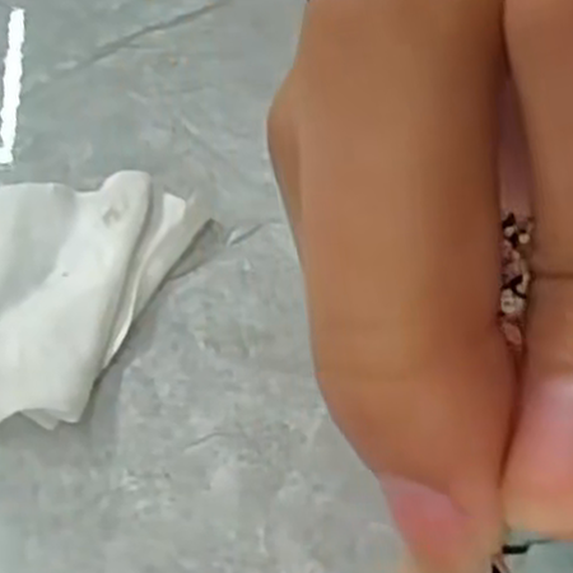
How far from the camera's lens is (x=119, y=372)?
0.18m

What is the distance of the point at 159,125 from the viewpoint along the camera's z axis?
0.23 metres

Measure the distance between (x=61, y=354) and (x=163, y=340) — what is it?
2.2 cm

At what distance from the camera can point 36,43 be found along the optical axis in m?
0.24

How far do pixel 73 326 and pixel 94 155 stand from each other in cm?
5.6

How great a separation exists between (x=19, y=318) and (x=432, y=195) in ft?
0.40

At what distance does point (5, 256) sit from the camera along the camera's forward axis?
7.56 inches

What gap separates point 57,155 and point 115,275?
44 millimetres

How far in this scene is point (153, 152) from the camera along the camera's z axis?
0.22 m

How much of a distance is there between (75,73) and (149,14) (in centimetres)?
3.1

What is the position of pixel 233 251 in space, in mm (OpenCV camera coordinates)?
(-12, -7, 204)

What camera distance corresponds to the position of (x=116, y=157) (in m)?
0.22

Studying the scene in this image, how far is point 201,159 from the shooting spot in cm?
22.2

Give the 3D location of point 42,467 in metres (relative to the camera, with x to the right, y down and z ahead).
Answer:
(-0.044, 0.033, 0.166)

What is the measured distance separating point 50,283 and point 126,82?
0.231 feet

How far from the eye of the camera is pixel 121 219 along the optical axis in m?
0.20

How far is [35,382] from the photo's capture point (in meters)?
0.17

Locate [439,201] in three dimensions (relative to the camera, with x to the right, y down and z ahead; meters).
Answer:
(0.012, -0.006, 0.075)
